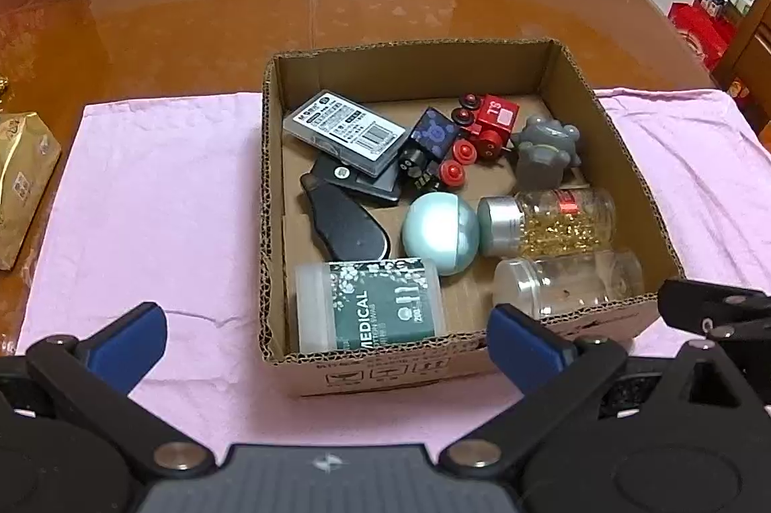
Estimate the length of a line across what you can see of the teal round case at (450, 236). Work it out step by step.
Physical size ≈ 5.3 cm
Edges: (408, 209), (476, 253)
Apparent size = √((476 − 408)² + (253 − 209)²) = 81 px
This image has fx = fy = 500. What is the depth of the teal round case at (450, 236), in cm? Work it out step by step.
Distance from the camera = focal length × physical size ÷ apparent size = 500 × 5.3 ÷ 81 = 32.7 cm
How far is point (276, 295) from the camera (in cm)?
26.5
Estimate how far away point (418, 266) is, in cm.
28.1
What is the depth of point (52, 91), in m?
0.482
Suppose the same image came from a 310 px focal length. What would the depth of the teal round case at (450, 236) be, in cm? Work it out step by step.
Distance from the camera = focal length × physical size ÷ apparent size = 310 × 5.3 ÷ 81 = 20.3 cm
